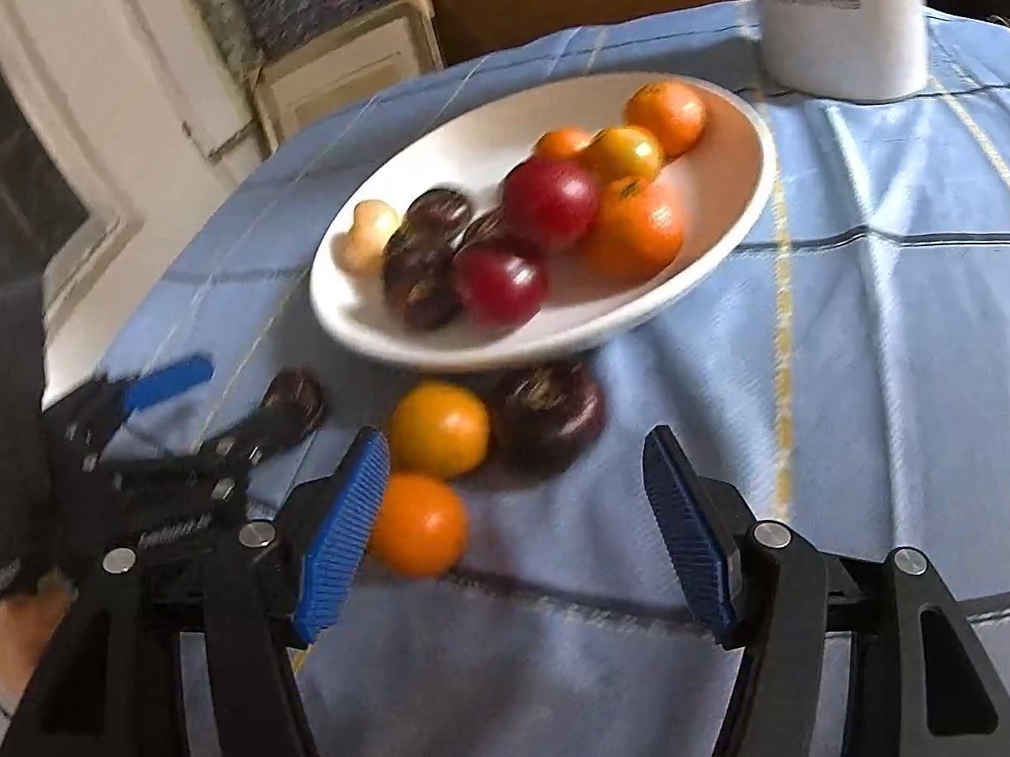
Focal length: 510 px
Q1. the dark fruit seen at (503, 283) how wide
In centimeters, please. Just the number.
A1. 3.6

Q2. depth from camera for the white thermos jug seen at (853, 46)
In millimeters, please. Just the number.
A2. 245

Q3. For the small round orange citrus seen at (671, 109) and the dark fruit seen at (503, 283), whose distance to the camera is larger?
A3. small round orange citrus

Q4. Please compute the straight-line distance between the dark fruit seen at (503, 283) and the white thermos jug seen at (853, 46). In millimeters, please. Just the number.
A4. 282

